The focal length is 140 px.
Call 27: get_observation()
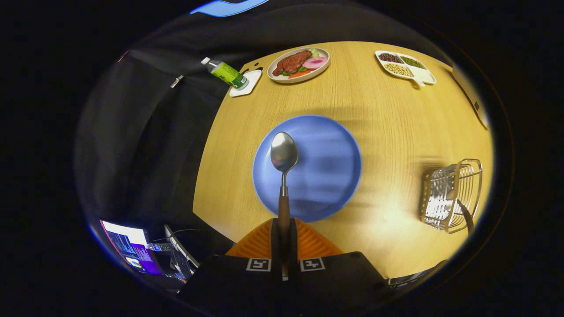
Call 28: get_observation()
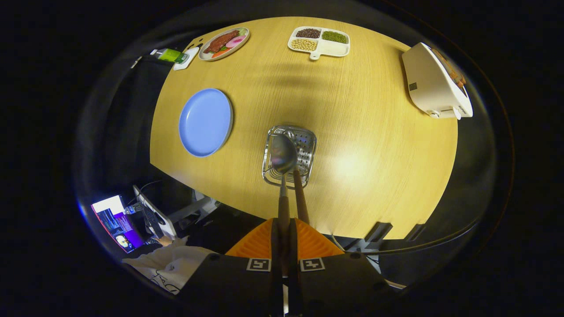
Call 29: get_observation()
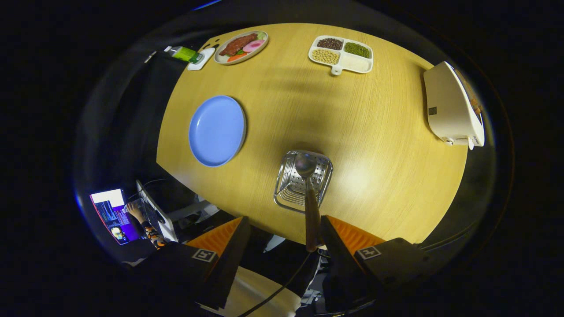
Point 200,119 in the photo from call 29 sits 14.1 inches from the camera.
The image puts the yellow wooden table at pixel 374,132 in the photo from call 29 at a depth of 9.8 inches.
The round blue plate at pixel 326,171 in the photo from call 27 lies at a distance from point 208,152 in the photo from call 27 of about 15.9 inches.
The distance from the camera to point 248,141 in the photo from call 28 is 13.0 inches.
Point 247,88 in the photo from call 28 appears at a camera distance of 12.1 inches.
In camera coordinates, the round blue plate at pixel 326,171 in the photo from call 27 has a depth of 9.4 inches.
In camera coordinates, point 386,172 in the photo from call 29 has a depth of 9.8 inches.
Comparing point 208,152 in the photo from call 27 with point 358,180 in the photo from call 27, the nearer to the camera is point 358,180 in the photo from call 27.
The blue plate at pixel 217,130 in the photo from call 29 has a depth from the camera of 13.9 inches.
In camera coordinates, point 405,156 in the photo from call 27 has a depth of 7.1 inches.
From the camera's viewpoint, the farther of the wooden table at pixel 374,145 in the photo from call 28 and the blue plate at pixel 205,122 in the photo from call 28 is the blue plate.
